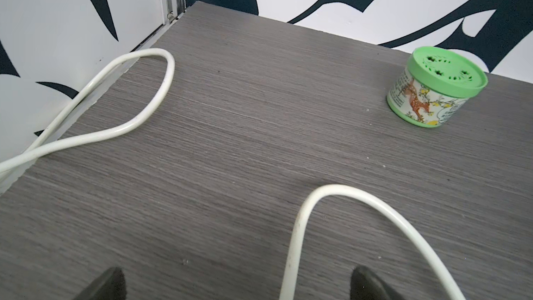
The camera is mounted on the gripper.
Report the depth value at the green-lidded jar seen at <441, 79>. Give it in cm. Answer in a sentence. In this image, the depth of the green-lidded jar seen at <441, 79> is roughly 22.0 centimeters.
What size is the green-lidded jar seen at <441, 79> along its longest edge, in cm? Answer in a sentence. Measured along its longest side, the green-lidded jar seen at <441, 79> is about 8.3 centimeters.
